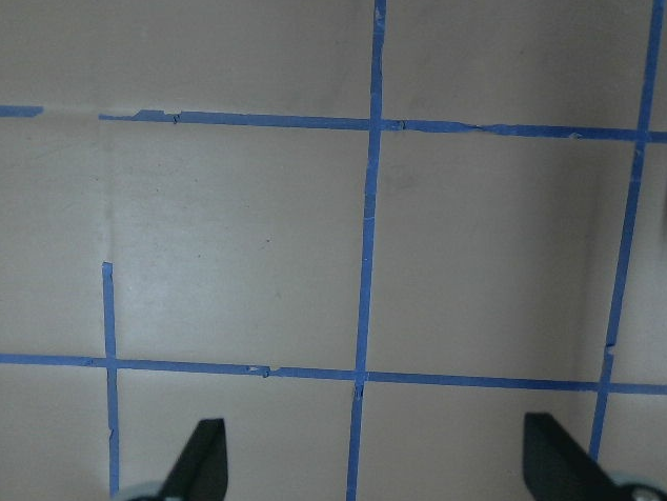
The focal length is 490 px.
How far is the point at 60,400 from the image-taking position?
49.6 centimetres

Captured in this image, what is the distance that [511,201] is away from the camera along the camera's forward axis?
17.69 inches

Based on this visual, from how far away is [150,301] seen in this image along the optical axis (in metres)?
0.475

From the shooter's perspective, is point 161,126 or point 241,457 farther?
point 241,457

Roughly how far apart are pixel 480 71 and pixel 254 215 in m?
0.240

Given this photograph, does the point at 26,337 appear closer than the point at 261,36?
No

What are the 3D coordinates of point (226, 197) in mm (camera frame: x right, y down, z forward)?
(-99, -49, 455)

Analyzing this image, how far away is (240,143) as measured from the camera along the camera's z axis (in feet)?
1.464

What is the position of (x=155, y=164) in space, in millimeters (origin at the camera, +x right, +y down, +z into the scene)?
(-164, -79, 452)

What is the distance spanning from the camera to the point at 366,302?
18.48 inches

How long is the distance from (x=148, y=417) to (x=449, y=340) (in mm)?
311

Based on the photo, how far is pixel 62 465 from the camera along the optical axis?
1.670 feet

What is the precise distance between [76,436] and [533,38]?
58.3 centimetres

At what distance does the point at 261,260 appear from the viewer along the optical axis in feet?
1.526

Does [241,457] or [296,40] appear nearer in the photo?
[296,40]

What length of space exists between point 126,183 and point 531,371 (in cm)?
42.6

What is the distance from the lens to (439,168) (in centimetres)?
44.6

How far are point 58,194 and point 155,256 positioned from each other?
10.6 centimetres

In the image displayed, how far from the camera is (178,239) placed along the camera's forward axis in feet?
1.520

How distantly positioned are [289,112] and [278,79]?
30mm

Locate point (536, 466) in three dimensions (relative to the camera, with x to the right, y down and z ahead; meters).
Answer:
(0.056, 0.060, 0.135)
